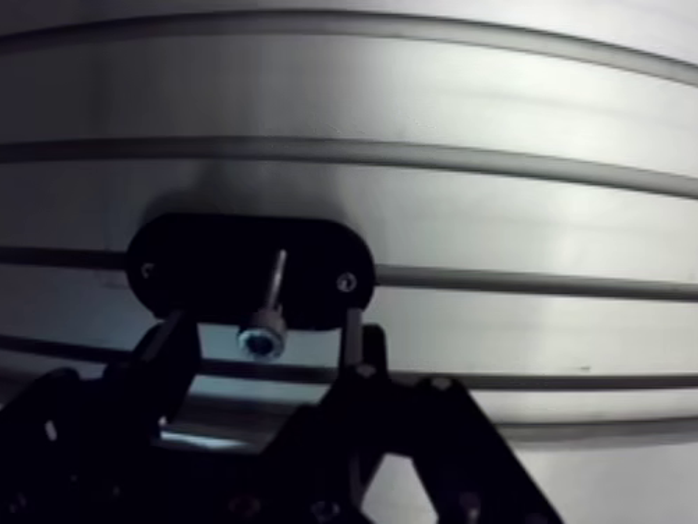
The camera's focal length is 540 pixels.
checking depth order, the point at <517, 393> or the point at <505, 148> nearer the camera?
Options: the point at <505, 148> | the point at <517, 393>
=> the point at <505, 148>
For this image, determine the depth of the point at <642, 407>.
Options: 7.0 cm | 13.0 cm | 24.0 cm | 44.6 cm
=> 24.0 cm
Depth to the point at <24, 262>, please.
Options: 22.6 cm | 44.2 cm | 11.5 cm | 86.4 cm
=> 22.6 cm
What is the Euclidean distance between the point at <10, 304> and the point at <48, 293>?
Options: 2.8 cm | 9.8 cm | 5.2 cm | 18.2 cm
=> 2.8 cm
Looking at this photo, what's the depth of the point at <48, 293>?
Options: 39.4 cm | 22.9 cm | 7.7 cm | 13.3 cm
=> 22.9 cm
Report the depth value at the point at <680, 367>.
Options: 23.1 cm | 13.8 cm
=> 23.1 cm
